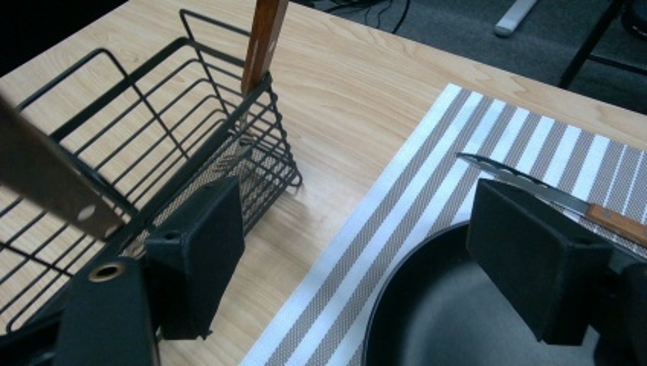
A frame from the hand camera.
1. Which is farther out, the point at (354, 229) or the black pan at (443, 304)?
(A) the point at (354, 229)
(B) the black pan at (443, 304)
A
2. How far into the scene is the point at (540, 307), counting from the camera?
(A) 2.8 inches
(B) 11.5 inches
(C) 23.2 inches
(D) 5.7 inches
A
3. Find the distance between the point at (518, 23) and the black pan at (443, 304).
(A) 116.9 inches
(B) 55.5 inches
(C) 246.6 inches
B
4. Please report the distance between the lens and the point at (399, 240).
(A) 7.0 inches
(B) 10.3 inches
B
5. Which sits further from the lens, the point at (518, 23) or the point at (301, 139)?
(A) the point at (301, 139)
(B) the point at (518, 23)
B
